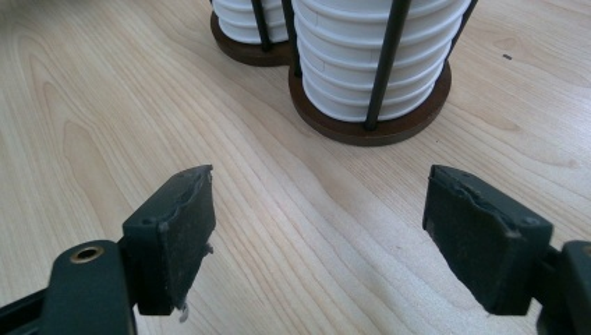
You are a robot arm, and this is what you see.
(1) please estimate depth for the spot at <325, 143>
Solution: The depth is 19.7 cm.
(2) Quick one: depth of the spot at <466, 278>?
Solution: I'd estimate 8.0 cm.
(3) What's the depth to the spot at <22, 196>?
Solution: 20.9 cm, roughly.
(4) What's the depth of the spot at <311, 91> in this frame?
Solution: Estimated at 18.9 cm.
